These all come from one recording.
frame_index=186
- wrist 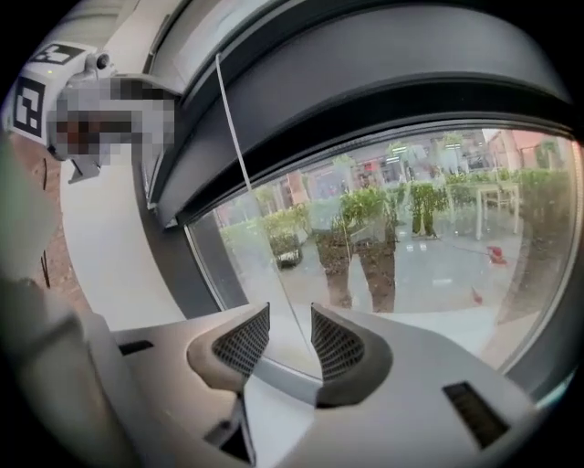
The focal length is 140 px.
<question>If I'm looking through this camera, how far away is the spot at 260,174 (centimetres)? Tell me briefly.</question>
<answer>That's 15.4 centimeters.</answer>
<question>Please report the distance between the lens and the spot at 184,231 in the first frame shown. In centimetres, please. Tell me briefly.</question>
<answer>35.5 centimeters or so.</answer>
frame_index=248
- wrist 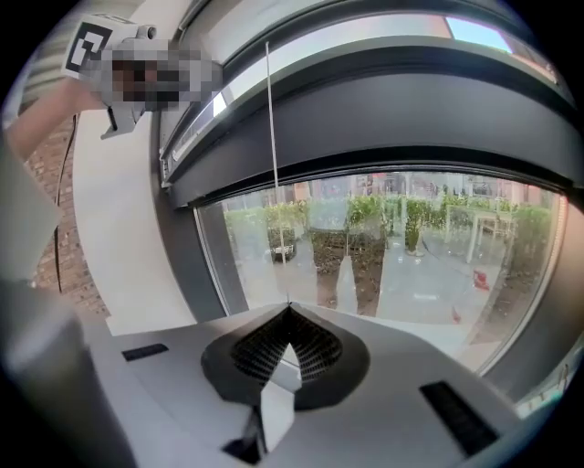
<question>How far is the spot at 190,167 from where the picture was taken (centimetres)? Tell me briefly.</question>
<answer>That's 20.9 centimeters.</answer>
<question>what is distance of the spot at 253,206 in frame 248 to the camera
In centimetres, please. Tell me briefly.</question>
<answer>Approximately 30.9 centimeters.</answer>
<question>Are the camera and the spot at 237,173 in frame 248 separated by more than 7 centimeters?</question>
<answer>Yes.</answer>
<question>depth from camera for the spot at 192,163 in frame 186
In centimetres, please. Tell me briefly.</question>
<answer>It's roughly 12.5 centimeters from the lens.</answer>
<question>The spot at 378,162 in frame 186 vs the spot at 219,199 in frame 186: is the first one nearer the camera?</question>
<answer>Yes.</answer>
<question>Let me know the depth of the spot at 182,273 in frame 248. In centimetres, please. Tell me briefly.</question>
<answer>About 38.1 centimeters from the camera.</answer>
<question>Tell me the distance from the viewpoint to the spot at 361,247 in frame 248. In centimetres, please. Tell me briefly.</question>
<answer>The camera is 21.5 centimeters from the spot at 361,247 in frame 248.</answer>
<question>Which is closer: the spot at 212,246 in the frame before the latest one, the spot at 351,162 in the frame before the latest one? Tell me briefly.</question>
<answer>Closer: the spot at 351,162 in the frame before the latest one</answer>
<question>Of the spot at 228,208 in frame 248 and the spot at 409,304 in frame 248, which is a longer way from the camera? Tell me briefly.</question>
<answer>That's the spot at 228,208 in frame 248.</answer>
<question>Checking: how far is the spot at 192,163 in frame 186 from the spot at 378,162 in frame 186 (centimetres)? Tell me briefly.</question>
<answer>Estimated: 21.2 centimeters.</answer>
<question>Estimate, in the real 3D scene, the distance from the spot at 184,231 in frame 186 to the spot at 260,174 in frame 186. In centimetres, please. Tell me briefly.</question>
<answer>Approximately 35.4 centimeters.</answer>
